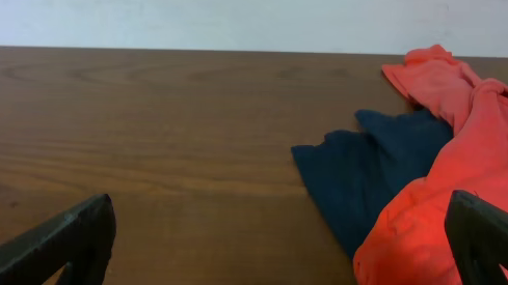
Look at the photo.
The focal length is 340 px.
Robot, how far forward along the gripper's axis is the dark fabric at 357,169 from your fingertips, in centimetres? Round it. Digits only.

20

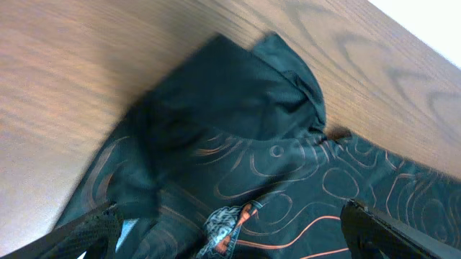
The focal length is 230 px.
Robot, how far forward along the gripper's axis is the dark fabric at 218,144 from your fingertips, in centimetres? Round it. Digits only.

15

